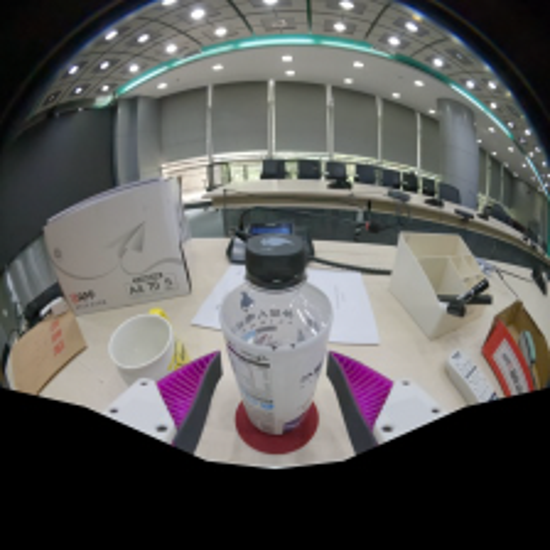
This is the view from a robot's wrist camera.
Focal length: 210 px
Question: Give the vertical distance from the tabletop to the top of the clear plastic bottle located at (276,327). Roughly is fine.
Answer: Its top is 8in up.

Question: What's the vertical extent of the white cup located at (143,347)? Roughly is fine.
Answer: Its top is 3in up.

